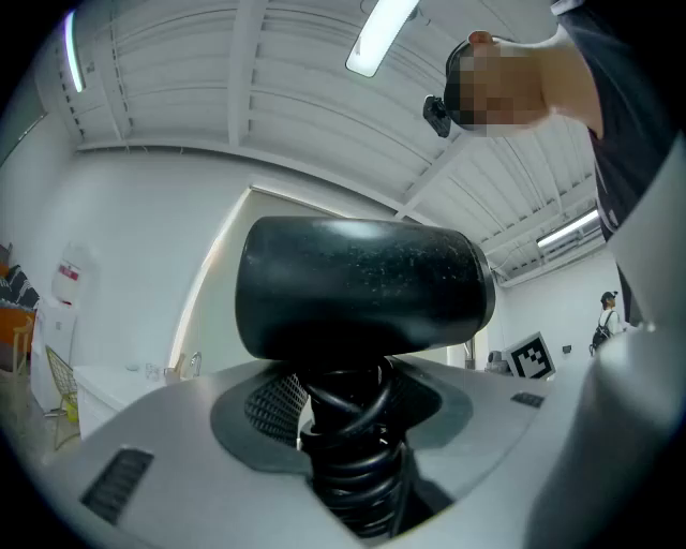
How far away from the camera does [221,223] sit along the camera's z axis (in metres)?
1.189

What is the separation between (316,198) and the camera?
168.4 cm

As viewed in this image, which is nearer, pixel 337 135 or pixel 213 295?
pixel 213 295

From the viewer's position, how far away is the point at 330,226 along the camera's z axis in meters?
0.080

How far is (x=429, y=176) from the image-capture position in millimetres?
1497

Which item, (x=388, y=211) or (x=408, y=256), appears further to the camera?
(x=388, y=211)

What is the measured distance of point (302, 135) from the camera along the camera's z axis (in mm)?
1311

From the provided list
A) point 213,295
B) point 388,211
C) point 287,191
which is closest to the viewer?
point 213,295

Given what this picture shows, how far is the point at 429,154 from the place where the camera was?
1.362 metres

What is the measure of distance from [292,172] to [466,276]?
2.016m

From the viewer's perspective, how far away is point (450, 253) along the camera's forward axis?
0.265ft

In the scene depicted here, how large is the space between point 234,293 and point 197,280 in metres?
0.319

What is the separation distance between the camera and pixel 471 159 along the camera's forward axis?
1.288 m

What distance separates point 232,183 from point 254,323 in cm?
181.9

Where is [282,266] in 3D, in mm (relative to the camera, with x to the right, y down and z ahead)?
(-27, -3, 68)

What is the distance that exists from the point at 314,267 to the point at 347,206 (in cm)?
185.7

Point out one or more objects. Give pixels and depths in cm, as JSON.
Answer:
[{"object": "black hair dryer", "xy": [364, 284], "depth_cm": 7.1}]

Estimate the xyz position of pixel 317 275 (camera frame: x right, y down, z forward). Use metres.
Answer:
(-0.011, 0.000, 0.069)
